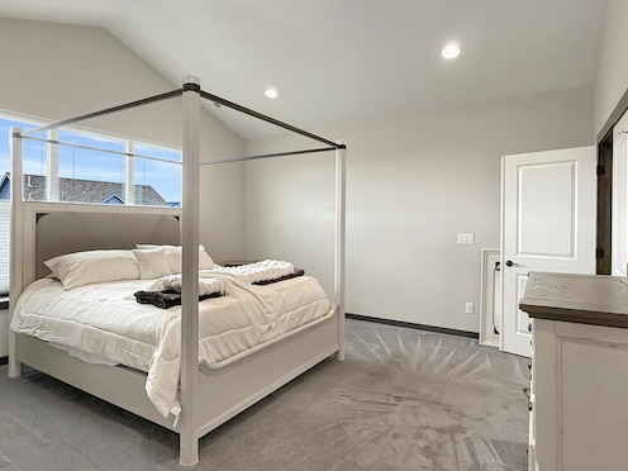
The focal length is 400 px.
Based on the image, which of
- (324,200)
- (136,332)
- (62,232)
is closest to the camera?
(136,332)

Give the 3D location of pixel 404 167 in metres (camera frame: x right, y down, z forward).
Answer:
(1.05, -0.80, 4.84)

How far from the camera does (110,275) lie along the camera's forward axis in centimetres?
336

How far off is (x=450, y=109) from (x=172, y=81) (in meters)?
3.19

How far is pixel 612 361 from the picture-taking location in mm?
1121

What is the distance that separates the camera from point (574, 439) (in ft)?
3.81

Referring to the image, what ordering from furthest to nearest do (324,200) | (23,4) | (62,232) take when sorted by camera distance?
(324,200), (62,232), (23,4)

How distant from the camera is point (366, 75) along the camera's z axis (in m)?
4.21

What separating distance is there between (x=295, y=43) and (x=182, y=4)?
1059mm

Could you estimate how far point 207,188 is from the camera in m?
5.38

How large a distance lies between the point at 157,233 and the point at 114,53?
1931 mm

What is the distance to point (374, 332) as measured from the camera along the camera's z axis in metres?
4.64

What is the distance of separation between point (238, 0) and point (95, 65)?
166 centimetres

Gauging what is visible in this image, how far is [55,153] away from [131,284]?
1604 mm

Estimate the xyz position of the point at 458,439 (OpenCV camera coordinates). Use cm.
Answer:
(82, 117, 241)

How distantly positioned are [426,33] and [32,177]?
12.4ft

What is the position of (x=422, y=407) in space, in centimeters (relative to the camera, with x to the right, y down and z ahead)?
(72, 116, 282)

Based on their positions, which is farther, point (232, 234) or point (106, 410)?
point (232, 234)

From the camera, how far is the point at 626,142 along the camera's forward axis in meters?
2.60

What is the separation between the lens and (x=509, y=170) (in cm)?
398

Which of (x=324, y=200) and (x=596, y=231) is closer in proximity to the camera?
(x=596, y=231)

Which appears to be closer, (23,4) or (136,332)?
(136,332)

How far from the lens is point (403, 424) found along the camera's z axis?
8.41 feet
